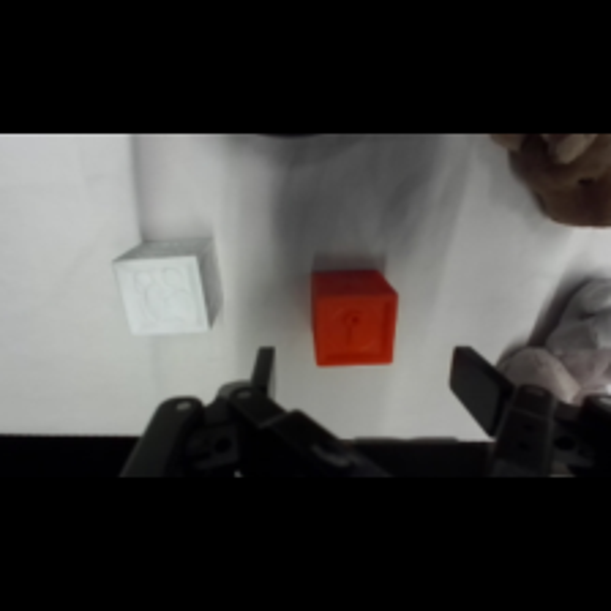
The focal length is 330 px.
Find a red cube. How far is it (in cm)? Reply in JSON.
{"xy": [353, 312], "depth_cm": 22.6}
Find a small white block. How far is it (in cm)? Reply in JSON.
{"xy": [167, 287], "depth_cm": 22.4}
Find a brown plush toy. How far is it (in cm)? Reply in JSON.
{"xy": [568, 175], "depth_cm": 20.4}
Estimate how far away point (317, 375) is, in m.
0.308
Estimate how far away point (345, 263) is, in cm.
26.7
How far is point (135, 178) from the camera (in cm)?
24.0
